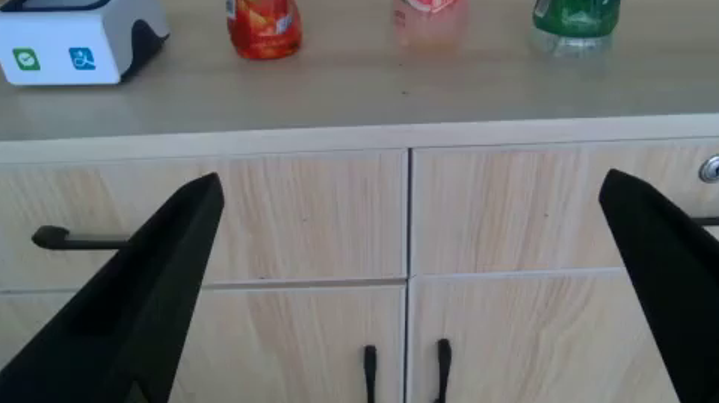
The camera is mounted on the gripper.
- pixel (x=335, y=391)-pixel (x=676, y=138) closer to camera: Pixel (x=676, y=138).
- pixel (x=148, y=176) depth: 315 millimeters.
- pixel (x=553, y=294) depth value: 414 millimeters.
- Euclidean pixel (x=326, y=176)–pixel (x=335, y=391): 279 millimeters.
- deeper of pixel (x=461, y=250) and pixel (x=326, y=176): Pixel (x=461, y=250).
